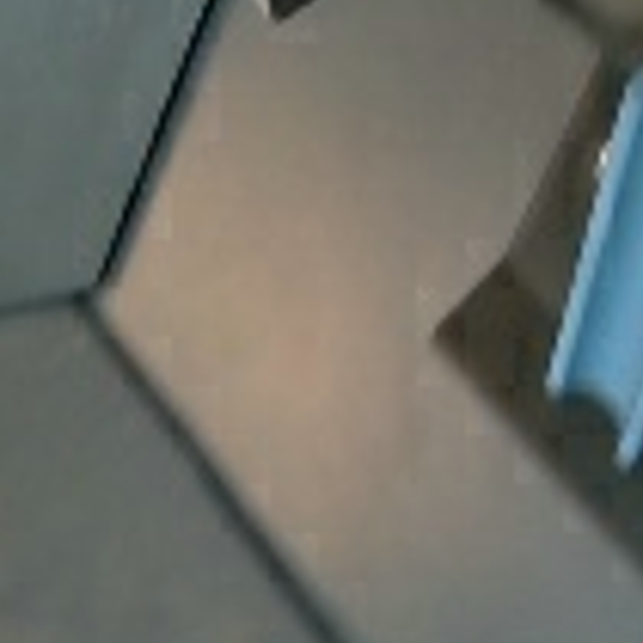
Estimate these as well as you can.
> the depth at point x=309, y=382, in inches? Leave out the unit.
16.5
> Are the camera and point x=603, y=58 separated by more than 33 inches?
no
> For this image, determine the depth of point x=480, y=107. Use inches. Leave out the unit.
14.6
